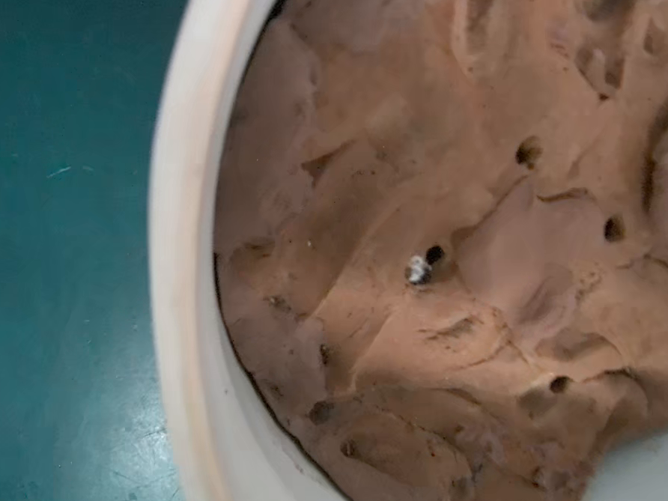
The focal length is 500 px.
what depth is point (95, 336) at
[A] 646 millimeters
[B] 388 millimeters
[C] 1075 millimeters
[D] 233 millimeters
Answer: [D] 233 millimeters
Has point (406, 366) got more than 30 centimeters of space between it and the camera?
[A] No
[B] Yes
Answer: [A] No
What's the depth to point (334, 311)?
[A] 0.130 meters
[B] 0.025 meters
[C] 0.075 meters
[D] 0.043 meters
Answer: [A] 0.130 meters
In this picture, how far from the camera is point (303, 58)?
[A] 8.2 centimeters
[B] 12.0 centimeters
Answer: [B] 12.0 centimeters
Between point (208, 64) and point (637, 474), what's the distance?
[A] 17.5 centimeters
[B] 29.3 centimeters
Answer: [A] 17.5 centimeters
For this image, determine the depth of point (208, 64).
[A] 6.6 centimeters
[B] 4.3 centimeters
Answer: [A] 6.6 centimeters
